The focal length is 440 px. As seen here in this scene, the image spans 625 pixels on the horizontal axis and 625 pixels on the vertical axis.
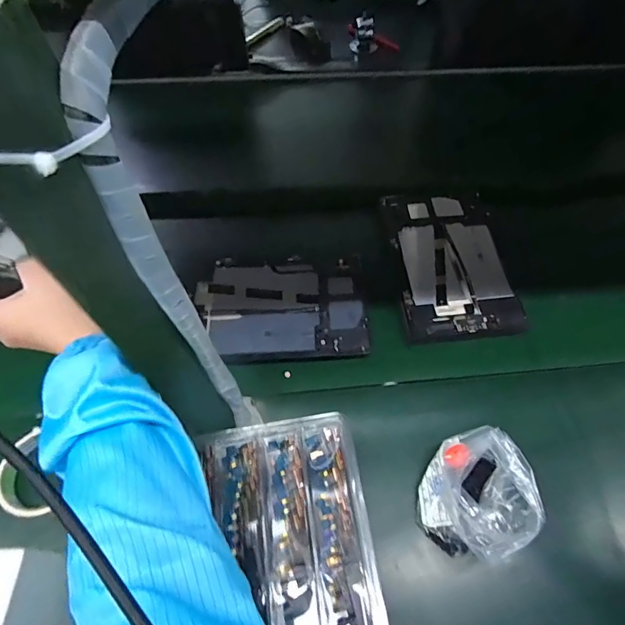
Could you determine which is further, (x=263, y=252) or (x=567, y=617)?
(x=263, y=252)

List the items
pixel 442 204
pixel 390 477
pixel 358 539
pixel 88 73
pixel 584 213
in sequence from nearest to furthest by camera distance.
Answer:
pixel 88 73, pixel 358 539, pixel 390 477, pixel 442 204, pixel 584 213

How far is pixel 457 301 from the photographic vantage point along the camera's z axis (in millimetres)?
549

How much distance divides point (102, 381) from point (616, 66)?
93.2cm

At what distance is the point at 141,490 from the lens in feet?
0.940

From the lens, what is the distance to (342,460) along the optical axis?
1.418 feet

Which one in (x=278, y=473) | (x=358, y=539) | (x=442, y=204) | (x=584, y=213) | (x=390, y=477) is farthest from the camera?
(x=584, y=213)

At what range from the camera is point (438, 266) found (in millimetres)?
584

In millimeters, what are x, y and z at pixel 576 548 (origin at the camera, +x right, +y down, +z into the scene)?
(280, 251, 430)

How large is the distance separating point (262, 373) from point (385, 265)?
0.216m

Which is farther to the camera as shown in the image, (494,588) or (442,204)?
(442,204)

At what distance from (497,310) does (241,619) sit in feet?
1.426

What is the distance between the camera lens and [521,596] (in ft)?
1.405

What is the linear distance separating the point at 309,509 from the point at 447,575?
0.188m

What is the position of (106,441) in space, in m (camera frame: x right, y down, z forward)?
(-0.134, 0.086, 0.302)

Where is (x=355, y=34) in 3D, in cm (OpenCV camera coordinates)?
(9.0, -53.7, 88.3)

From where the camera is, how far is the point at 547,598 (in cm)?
42.2

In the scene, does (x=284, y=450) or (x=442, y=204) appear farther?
(x=442, y=204)

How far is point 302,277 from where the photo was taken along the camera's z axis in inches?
22.88

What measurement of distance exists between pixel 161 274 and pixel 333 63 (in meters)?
0.824

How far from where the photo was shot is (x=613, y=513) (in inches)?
17.10

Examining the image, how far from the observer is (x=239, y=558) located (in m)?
0.384

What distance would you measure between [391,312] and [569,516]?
0.990ft
